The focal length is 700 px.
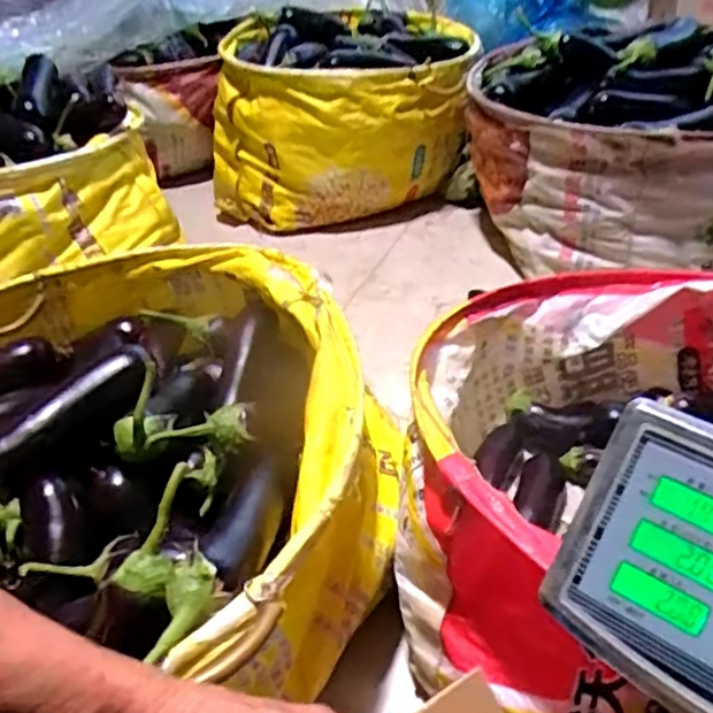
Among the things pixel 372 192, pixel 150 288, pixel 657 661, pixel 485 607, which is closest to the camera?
pixel 657 661

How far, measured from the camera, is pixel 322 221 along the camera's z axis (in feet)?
4.646

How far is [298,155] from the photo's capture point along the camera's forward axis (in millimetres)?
1252

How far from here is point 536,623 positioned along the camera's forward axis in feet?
1.980

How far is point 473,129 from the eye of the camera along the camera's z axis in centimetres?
123.5

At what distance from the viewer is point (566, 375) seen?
38.07 inches

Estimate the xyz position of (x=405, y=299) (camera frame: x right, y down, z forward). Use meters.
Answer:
(0.084, -0.098, 1.202)

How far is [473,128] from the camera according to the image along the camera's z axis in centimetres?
123.3

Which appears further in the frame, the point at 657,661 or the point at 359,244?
the point at 359,244

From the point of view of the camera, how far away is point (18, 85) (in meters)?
1.023

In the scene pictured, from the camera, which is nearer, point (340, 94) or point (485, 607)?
point (485, 607)

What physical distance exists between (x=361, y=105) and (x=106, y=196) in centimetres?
44.4

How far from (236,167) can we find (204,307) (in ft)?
2.164

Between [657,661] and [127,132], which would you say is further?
[127,132]

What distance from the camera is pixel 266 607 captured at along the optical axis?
469 millimetres

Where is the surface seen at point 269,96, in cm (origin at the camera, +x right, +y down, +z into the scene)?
(-15.6, -46.9, 126.2)

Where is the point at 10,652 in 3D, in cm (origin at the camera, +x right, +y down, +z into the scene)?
(-15.1, 13.0, 30.5)

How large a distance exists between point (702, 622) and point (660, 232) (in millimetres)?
788

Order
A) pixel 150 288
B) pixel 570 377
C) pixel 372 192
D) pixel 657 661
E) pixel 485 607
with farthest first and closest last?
pixel 372 192 > pixel 570 377 > pixel 150 288 > pixel 485 607 > pixel 657 661

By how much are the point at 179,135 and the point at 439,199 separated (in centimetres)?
60.3

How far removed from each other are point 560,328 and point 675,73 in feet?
1.778

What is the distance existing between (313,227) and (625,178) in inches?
24.74

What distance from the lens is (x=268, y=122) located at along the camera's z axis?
131.3cm
